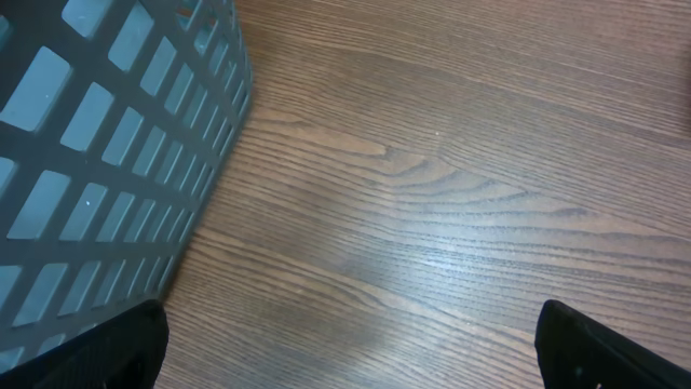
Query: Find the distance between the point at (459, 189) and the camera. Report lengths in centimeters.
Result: Around 31.5 cm.
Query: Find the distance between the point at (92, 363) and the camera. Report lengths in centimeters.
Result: Around 6.7 cm.
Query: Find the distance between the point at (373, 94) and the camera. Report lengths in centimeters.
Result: Around 33.3 cm.
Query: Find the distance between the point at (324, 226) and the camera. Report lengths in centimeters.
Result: Around 31.0 cm.
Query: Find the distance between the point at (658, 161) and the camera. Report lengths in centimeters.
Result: Around 31.7 cm.
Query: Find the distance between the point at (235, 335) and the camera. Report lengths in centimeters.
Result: Around 29.5 cm.
